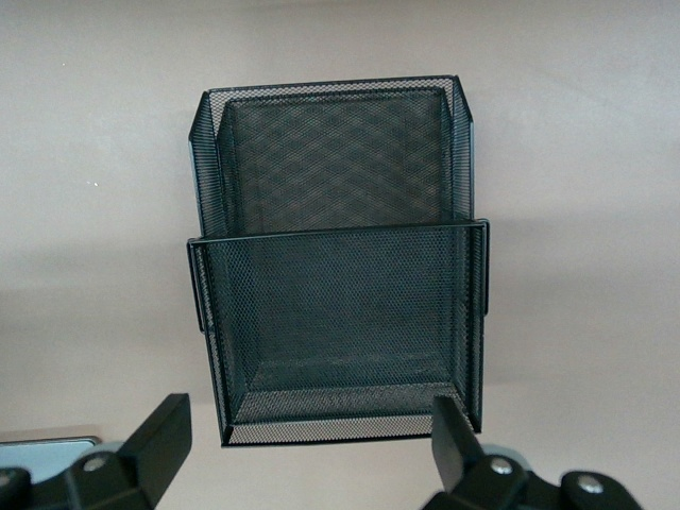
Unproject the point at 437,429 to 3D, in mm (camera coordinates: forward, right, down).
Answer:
(141, 32, 59)

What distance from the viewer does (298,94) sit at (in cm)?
45.1

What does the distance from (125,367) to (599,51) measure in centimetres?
68.3

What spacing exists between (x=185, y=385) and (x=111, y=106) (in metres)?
0.352

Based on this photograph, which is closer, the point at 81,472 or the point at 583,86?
the point at 81,472

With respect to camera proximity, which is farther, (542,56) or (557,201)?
(557,201)

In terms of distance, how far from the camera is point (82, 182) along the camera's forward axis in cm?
48.3

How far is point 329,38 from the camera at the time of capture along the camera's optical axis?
1.471 ft

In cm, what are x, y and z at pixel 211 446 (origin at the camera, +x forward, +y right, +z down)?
(55.7, -17.8, 25.9)

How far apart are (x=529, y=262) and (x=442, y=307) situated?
120mm

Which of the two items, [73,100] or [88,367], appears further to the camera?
[88,367]

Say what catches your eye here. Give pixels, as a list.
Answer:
- mesh basket [341,256]

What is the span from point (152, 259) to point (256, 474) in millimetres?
325

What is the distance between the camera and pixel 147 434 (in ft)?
0.395

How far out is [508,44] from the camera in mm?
449

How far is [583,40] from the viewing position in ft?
1.468

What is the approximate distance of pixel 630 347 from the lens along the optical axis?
0.525 metres

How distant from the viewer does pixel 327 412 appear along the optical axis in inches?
16.22
